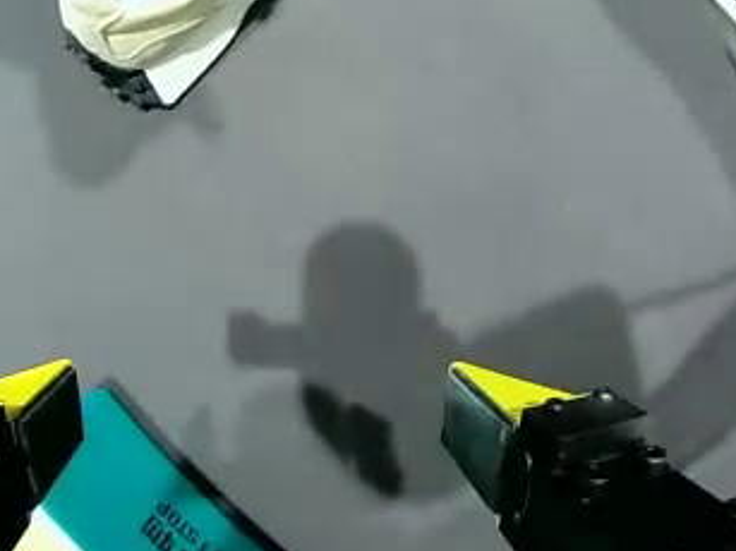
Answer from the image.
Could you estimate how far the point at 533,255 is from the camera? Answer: 32.9 cm.
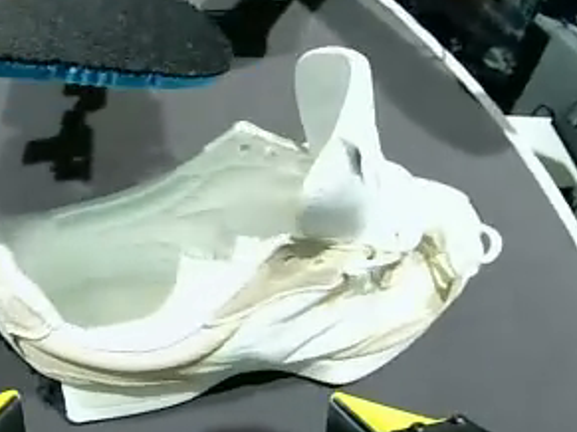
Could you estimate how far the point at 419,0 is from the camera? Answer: 253.3 cm.
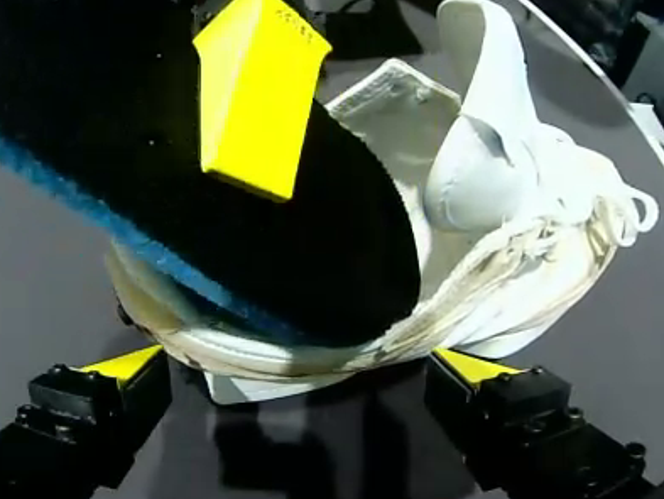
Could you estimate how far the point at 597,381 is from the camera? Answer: 17.2 cm.
